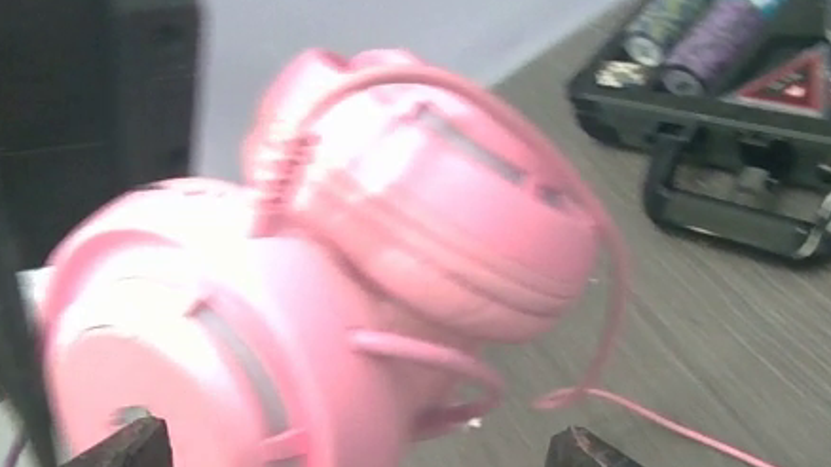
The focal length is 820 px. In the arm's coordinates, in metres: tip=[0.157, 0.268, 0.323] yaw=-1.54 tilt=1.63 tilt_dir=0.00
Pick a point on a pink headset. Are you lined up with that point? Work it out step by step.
Pink headset: at (274, 312)
Going straight down, the gripper lands: below the picture
Error right in the picture: about -0.015 m
Error up in the picture: about 0.031 m
Picture right, in the arm's axes = (cos(yaw), sin(yaw)) = (cos(-1.54), sin(-1.54)) = (0.031, -1.000)
Picture up, in the arm's axes = (-sin(yaw), cos(yaw)) = (1.000, 0.031)
Move = error right * picture right + error up * picture up = -0.015 * (0.031, -1.000) + 0.031 * (1.000, 0.031) = (0.031, 0.016) m
Goal = tip + move = (0.157, 0.268) + (0.031, 0.016) = (0.188, 0.284) m
Length of the move = sqrt(0.031^2 + 0.016^2) = 0.035 m
Lined up (within 0.02 m)? 0.035 >= 0.02, so no
